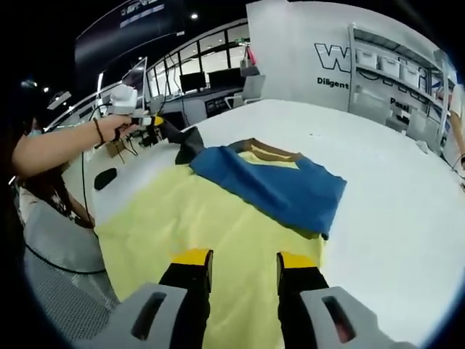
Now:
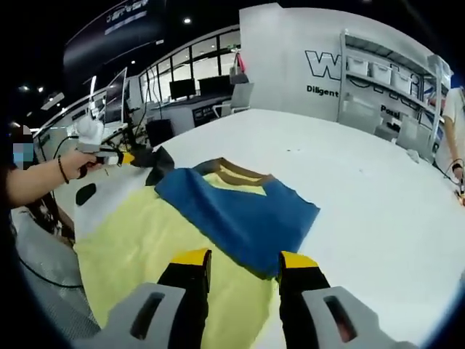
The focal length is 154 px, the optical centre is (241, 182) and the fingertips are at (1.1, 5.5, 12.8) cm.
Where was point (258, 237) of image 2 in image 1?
[300, 203]
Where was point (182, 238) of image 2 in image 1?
[225, 207]
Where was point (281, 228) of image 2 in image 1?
[317, 197]
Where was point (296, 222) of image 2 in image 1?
[329, 192]
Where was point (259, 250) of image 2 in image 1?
[303, 214]
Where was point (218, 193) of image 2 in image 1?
[255, 168]
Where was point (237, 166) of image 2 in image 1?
[268, 146]
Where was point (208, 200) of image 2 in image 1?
[248, 172]
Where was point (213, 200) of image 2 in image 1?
[253, 173]
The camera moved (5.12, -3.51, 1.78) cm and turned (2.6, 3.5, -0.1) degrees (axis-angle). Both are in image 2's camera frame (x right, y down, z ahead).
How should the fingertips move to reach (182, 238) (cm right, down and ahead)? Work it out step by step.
Same point in image 1: (225, 207)
Lens distortion: too large to triangulate
Depth ≈ 21.0 cm
Right of the camera ≈ -8.9 cm
Down from the camera ≈ 8.4 cm
Offset = (right, down, depth) − fingertips = (-8.9, 8.4, 21.0) − (1.1, 5.5, 12.8) = (-10.0, 2.9, 8.2) cm
If I closed now, would that point be between the fingertips? no
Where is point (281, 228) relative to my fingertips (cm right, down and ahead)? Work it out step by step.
Same point in image 1: (317, 197)
Lens distortion: too large to triangulate
Depth ≈ 21.2 cm
Right of the camera ≈ 5.9 cm
Down from the camera ≈ 6.8 cm
Offset = (right, down, depth) − fingertips = (5.9, 6.8, 21.2) − (1.1, 5.5, 12.8) = (4.8, 1.3, 8.4) cm
If I closed now, would that point be between the fingertips? no
